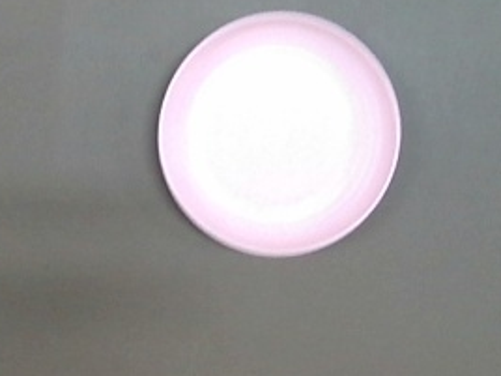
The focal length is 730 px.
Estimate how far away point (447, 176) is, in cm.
61.2
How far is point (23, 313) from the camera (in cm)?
63.3
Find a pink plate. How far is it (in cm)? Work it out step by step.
Position in the image: (279, 135)
Endpoints: (279, 12), (279, 257)
Size in pixels = 257 - 12 = 245 px
Real size: about 20.3 cm
Depth = focal length * real size / size in pixels = 730 * 20.3 / 245 = 60.5 cm
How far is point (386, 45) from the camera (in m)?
0.606
